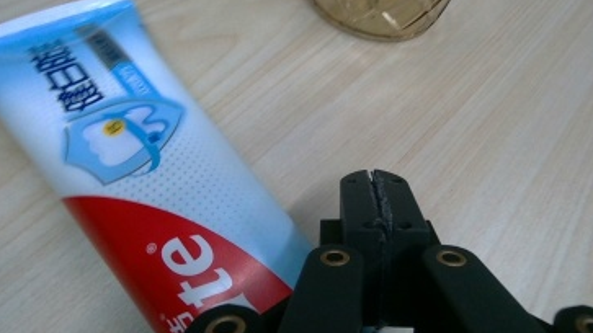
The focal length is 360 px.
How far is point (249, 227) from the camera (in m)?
0.09
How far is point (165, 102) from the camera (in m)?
0.11
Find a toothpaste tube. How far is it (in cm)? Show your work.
Location: (198, 242)
Endpoints: (72, 211), (205, 114)
Size in pixels = √((205 − 72)² + (211 − 114)²) = 165 px
Physical size ≈ 4.4 cm
Distance from the camera = focal length × physical size ÷ size in pixels = 360 × 4.4 ÷ 165 = 9.6 cm
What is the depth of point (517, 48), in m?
0.18
